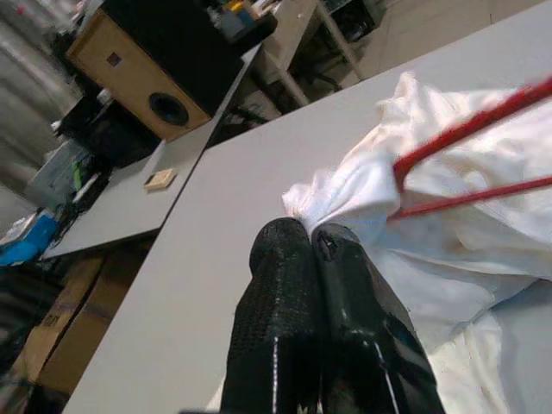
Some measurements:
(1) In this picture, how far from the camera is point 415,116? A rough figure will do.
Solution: Around 0.29 m
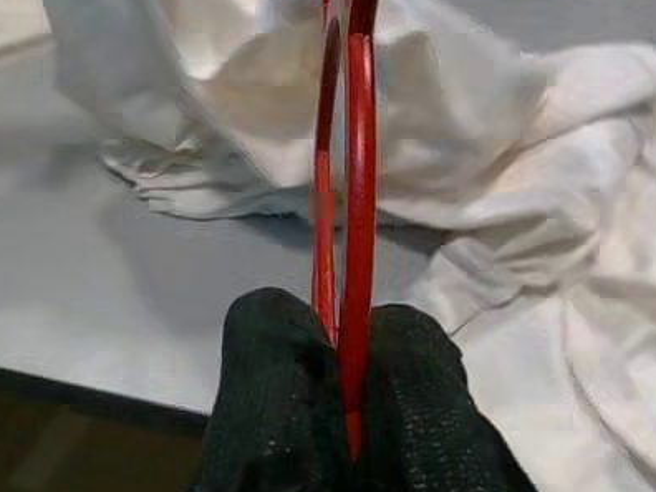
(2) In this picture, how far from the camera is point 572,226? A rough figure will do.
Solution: Around 0.26 m
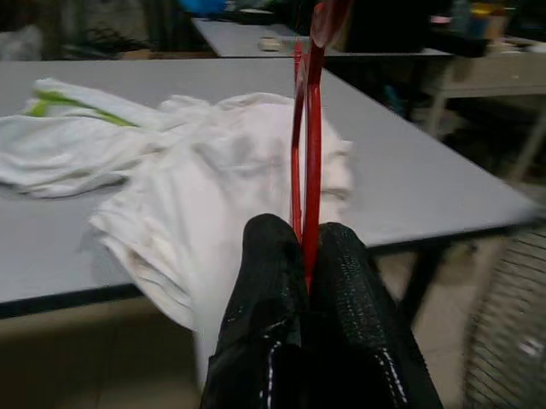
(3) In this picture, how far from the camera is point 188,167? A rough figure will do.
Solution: Around 0.31 m
